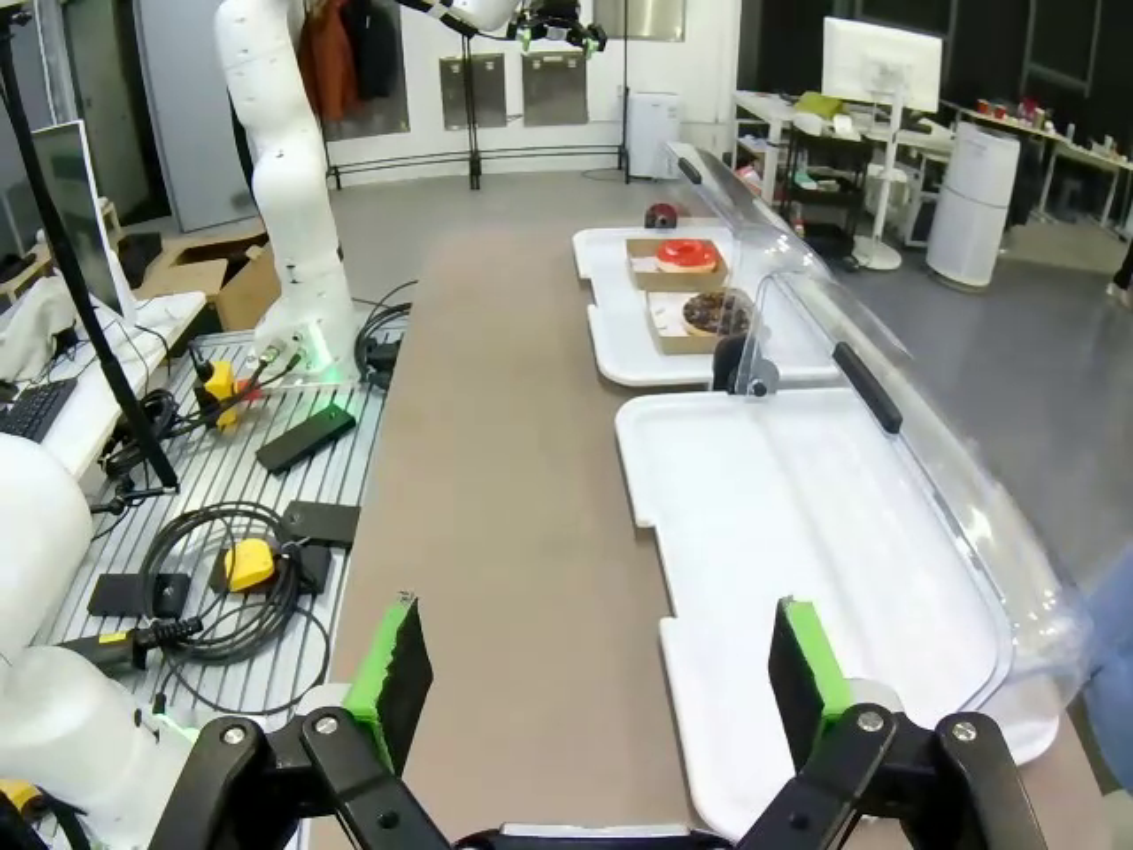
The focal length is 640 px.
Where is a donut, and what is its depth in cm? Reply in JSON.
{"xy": [682, 255], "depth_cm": 93.6}
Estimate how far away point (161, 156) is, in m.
3.297
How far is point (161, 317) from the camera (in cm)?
108.4
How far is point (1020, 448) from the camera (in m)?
1.922
